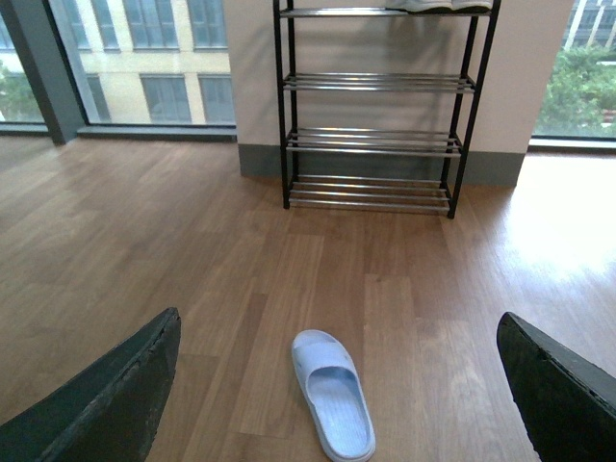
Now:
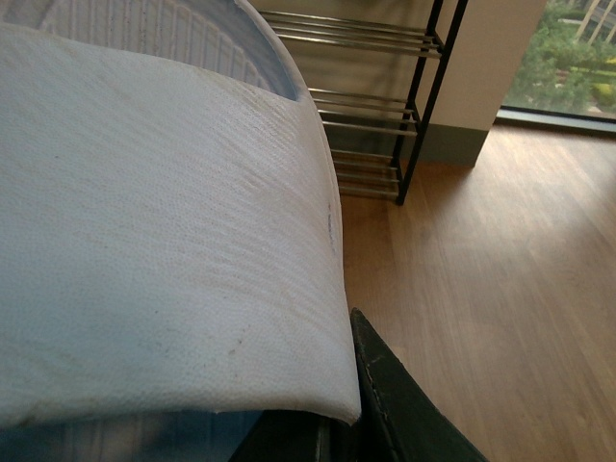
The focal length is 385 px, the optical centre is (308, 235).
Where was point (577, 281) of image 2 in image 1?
out of view
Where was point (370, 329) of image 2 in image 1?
on the gripper
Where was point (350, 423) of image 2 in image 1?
on the gripper
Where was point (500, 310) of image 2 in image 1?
hidden
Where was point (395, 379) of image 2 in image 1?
on the gripper
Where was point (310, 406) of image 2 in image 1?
on the gripper
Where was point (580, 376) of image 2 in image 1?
out of view
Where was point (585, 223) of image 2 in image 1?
out of view
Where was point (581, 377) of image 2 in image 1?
out of view
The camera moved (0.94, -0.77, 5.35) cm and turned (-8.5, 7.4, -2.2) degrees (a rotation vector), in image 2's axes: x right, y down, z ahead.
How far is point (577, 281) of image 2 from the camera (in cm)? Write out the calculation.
Same point in image 1: out of view, so can't triangulate
Estimated depth ≈ 80.5 cm
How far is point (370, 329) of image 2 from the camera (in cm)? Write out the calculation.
Same point in image 1: it moves with the camera, so can't triangulate
Estimated depth ≈ 7.9 cm
